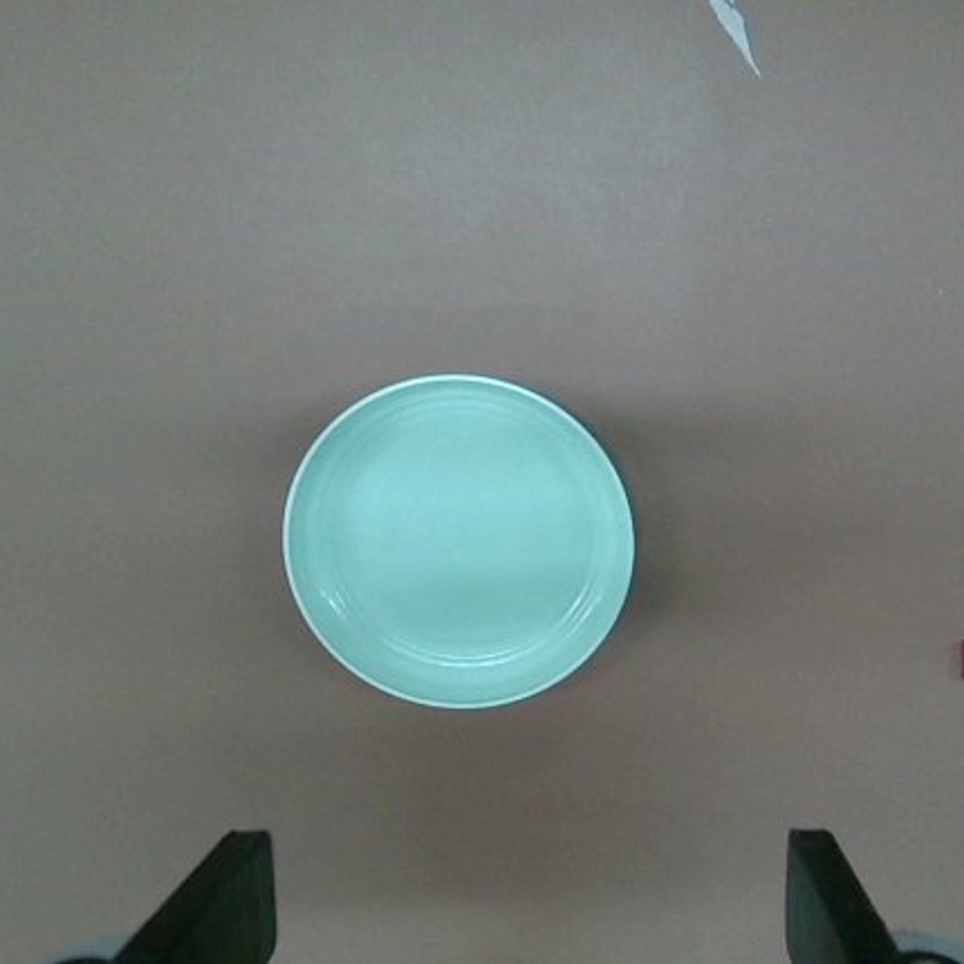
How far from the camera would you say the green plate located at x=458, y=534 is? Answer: 512 mm
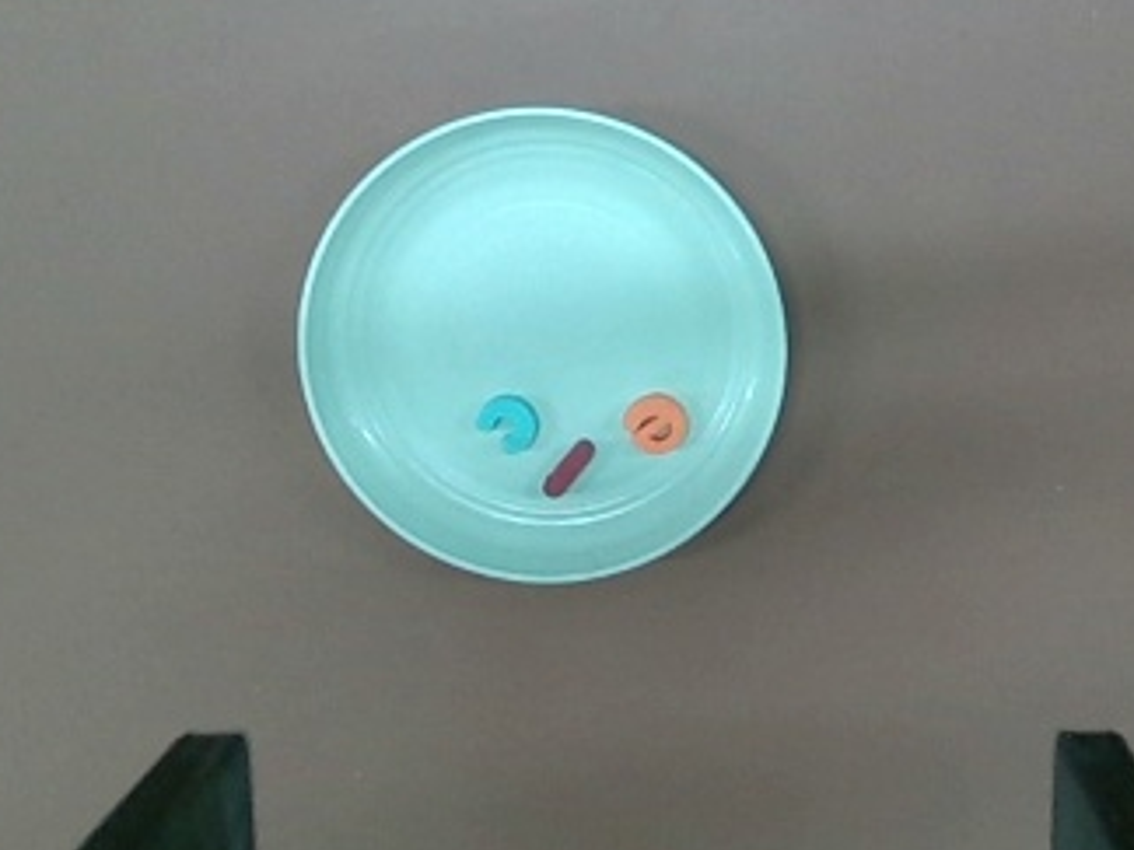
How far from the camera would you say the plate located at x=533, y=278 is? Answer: 566 mm
